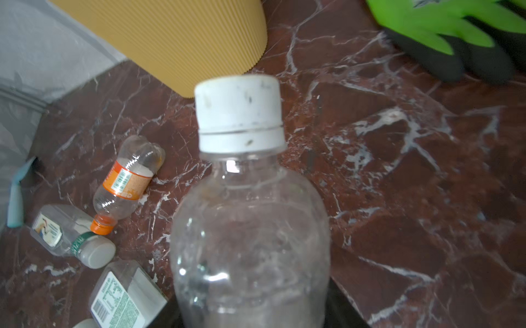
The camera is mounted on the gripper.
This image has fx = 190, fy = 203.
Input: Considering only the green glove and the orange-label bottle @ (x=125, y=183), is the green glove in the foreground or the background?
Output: the foreground
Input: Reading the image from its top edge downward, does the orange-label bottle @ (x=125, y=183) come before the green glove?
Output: no
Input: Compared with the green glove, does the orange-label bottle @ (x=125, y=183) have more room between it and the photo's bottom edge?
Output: no
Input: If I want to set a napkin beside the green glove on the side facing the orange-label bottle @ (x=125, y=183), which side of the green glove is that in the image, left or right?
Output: left
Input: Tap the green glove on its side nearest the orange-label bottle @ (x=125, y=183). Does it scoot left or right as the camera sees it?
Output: right
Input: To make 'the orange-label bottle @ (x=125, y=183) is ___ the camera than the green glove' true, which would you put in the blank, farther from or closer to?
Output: farther from
